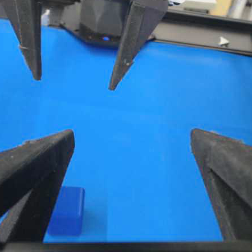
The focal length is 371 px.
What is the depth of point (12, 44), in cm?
69.5
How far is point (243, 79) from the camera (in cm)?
75.1
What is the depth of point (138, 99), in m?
0.640
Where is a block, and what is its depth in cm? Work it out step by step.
Location: (68, 211)
Opposite edges: (64, 235), (68, 186)
Size in pixels = sqrt((68 - 64)^2 + (235 - 186)^2) = 49 px
Real size: about 5.5 cm
Distance from the camera = focal length * real size / size in pixels = 371 * 5.5 / 49 = 41.6 cm
